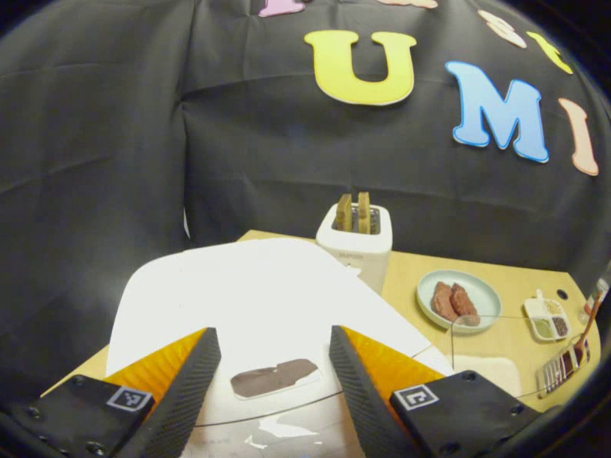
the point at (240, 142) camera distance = 0.810 m
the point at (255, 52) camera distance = 0.658 m
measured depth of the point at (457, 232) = 0.700 m
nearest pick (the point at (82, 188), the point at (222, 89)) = The point at (82, 188)
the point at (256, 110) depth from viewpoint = 0.748 m
